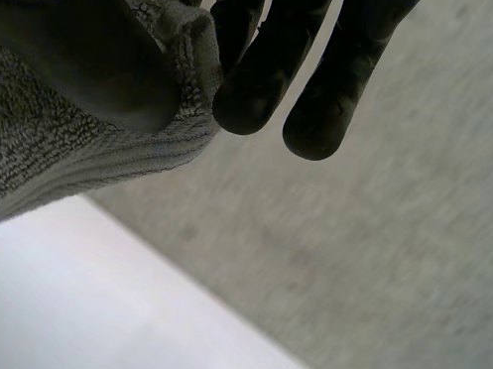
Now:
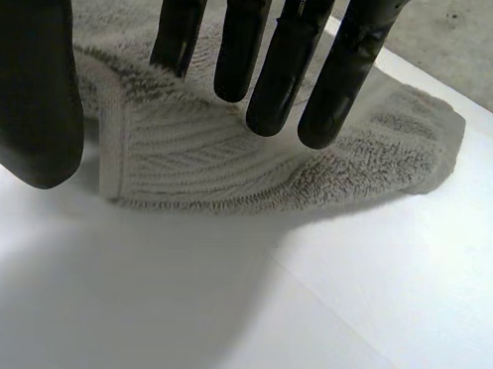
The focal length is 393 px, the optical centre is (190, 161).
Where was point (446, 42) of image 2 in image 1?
[188, 247]
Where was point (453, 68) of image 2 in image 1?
[194, 266]
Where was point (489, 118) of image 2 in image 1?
[214, 309]
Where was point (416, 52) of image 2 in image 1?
[169, 251]
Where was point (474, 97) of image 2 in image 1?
[209, 289]
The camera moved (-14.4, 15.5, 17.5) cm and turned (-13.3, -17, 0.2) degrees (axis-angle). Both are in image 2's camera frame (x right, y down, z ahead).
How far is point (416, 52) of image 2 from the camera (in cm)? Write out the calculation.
Same point in image 1: (169, 251)
Lens distortion: small
Corrected for the turn = (169, 251) rotated by (13.3, 17, -0.2) degrees = (287, 159)
Parallax in x = 287 − 416 = -129 px
Pixels from centre = 287 − 190 = 97 px
Depth = (focal length × move right − pixels from centre × move ahead) ÷ parallax = (393 × (-14.4) − 97 × 17.5) ÷ (-129) = (-5659.2 − 1697.5) ÷ (-129) = -7356.7 ÷ (-129) = 57.0 cm
